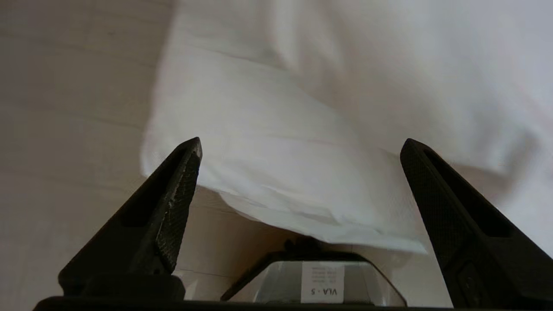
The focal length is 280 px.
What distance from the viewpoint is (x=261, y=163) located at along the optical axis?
32.8 cm

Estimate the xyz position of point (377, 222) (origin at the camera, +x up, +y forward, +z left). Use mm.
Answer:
(-83, 365, -131)

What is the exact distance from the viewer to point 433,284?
91.3cm

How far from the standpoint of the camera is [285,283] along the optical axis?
0.633 m

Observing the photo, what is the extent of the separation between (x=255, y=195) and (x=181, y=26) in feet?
0.722

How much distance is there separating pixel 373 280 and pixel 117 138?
0.769m

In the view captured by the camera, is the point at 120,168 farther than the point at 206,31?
Yes

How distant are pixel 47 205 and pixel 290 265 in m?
0.711

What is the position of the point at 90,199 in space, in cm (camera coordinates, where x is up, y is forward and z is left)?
(-11.8, 80.9, 54.0)

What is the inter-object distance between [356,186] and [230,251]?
2.104 ft

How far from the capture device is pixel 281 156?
1.073ft

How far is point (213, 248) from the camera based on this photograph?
87.5 centimetres

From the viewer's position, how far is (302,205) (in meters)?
0.358

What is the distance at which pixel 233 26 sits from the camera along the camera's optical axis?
0.316 meters

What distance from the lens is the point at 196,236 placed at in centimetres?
87.2

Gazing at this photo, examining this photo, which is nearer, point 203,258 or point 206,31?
point 206,31

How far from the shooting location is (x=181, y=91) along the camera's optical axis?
31.8cm

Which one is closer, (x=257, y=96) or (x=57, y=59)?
(x=257, y=96)

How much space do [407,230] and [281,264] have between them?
0.343 m

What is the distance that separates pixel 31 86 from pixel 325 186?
866 mm

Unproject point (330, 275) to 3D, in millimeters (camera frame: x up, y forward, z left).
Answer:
(-268, 640, -122)
